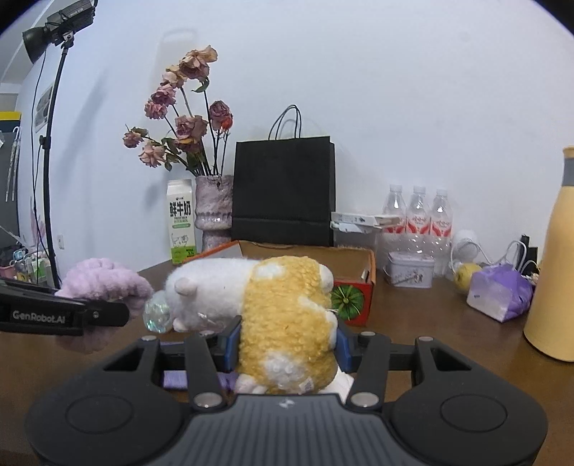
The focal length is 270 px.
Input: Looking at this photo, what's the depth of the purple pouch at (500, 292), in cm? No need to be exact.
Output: The camera is 36 centimetres from the purple pouch at (500, 292).
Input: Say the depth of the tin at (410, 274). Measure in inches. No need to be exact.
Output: I'd say 21 inches.
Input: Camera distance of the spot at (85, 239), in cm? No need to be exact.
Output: Estimated at 111 centimetres.
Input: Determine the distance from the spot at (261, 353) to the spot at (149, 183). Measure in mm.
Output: Around 992 millimetres, point to point.
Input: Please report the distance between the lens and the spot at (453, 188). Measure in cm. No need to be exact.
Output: The camera is 59 centimetres from the spot at (453, 188).
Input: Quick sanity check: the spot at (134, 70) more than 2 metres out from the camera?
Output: no
